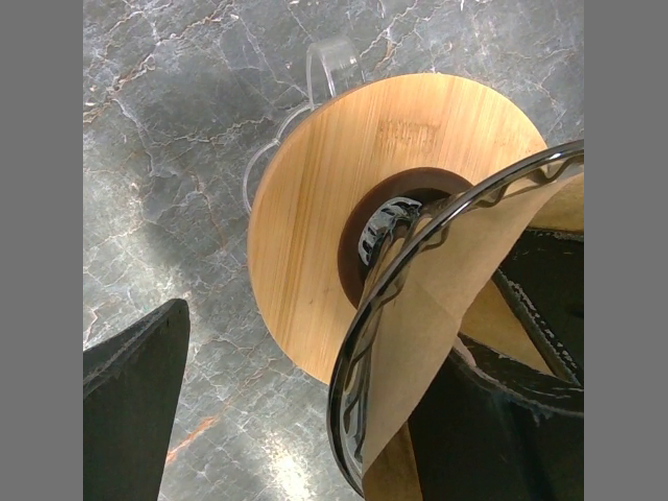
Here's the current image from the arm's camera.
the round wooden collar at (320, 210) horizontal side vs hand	Right.
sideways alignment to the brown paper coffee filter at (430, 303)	Right 2.8cm.
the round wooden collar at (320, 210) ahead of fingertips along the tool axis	2.6cm.
